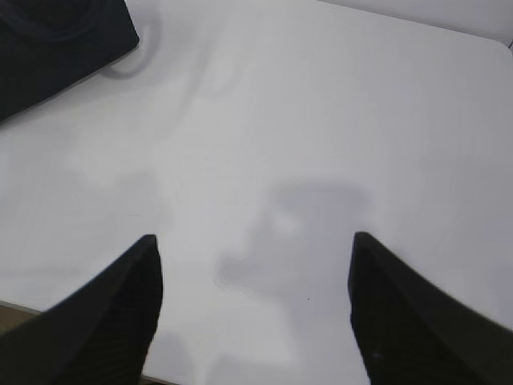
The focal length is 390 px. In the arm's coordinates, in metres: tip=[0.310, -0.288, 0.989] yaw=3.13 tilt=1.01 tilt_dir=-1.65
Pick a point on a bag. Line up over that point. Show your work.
Bag: pixel (78, 48)
Going straight down, the gripper lands at: (219, 370)
Gap right in the image ≈ -0.163 m
Gap up in the image ≈ 0.305 m
Image right, in the arm's axes = (cos(yaw), sin(yaw)) = (cos(3.13), sin(3.13)) = (-1.000, 0.012)
Image up, in the arm's axes = (-sin(yaw), cos(yaw)) = (-0.012, -1.000)
Move = gap right * image right + gap up * image up = -0.163 * (-1.000, 0.012) + 0.305 * (-0.012, -1.000) = (0.159, -0.307) m
Goal = tip + move = (0.310, -0.288) + (0.159, -0.307) = (0.469, -0.595) m
Distance to move = sqrt(0.159^2 + (-0.307)^2) = 0.346 m
Lined up already (within 0.02 m)? 0.346 >= 0.02, so no
